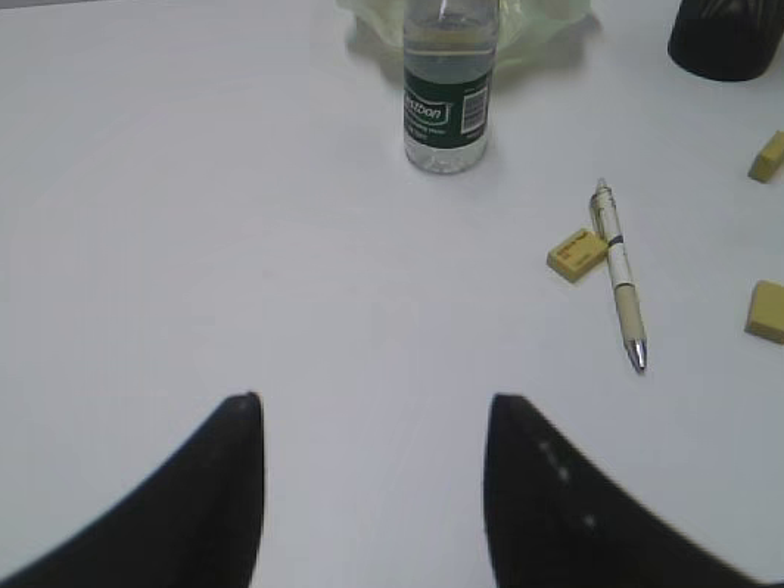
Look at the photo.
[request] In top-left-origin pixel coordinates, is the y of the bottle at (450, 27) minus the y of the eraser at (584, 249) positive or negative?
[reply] Negative
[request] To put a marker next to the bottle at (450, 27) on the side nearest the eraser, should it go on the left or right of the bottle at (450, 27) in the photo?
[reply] Right
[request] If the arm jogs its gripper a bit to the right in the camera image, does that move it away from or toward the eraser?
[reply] Toward
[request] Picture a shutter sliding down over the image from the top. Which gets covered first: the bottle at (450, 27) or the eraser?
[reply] The bottle
